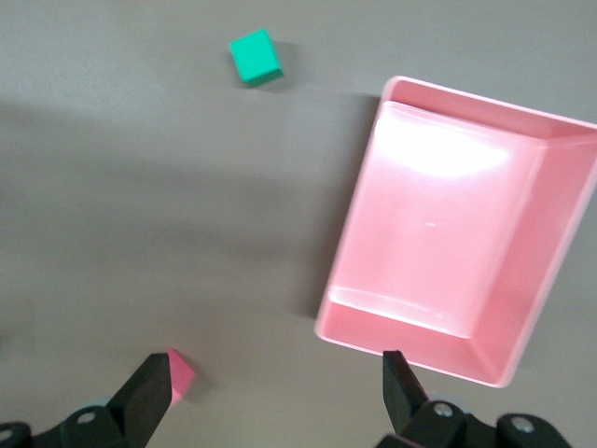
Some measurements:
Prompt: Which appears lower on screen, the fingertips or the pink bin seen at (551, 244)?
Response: the fingertips

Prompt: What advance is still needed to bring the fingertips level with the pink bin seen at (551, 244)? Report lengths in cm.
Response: 25.6

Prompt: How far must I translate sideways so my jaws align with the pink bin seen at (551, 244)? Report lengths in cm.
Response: 30.8 right

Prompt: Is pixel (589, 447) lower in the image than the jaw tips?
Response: yes

